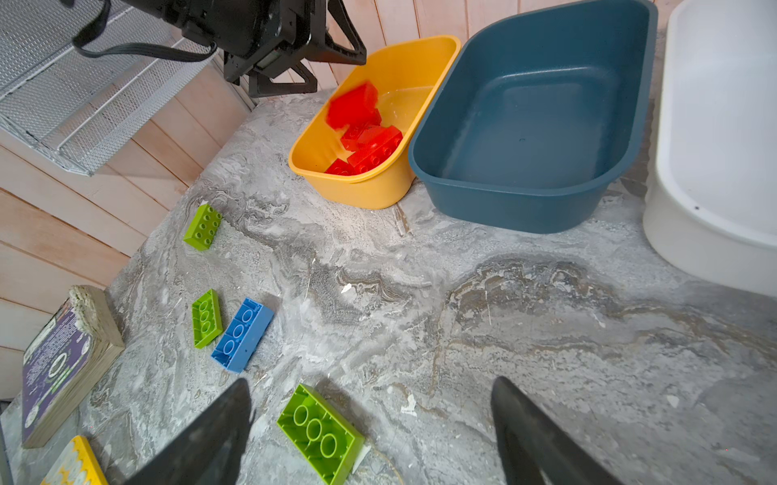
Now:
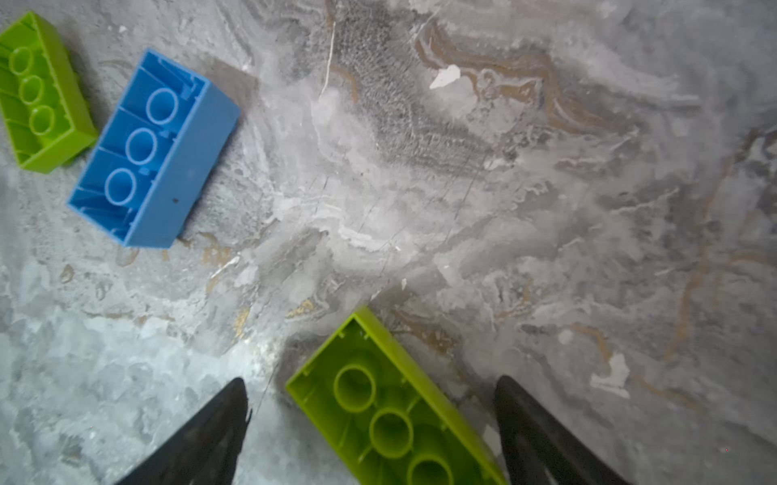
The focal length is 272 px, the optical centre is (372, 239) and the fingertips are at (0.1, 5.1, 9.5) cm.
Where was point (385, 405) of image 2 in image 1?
[312, 418]
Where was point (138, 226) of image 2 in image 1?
[231, 362]
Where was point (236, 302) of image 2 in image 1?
[263, 395]
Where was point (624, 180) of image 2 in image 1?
[408, 317]
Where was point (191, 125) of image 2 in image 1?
[255, 320]
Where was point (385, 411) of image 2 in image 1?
[312, 420]
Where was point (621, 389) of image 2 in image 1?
[413, 412]
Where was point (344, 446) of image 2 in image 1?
[297, 441]
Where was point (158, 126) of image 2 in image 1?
[245, 323]
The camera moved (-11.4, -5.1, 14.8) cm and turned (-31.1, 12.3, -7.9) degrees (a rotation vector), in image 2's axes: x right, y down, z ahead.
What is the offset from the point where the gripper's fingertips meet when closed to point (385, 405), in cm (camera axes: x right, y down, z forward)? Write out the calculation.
Same point in image 1: (312, 418)
Lens distortion: small, but non-square pixels can throw off triangulation
Depth by eye ≈ 8.4 cm
Right of the camera ≈ 0.4 cm
Down from the camera ≈ 4.8 cm
From the fingertips = (right, down, depth) − fingertips = (0.4, 4.8, 8.4) − (0.1, 5.1, 9.5) = (0.3, -0.3, -1.1) cm
Would the fingertips close on that exact spot? yes
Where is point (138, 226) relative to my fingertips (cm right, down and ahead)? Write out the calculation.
Same point in image 1: (231, 362)
Lens distortion: small, but non-square pixels can throw off triangulation
Depth by eye ≈ 10.1 cm
Right of the camera = (x − centre x) × depth / focal length = (138 − 372) × 10.1 / 272 = -8.7 cm
Down from the camera = (y − centre y) × depth / focal length = (226 − 239) × 10.1 / 272 = -0.5 cm
From the fingertips = (right, down, depth) − fingertips = (-8.7, -0.5, 10.1) − (0.1, 5.1, 9.5) = (-8.8, -5.6, 0.6) cm
Would the fingertips close on that exact spot? no
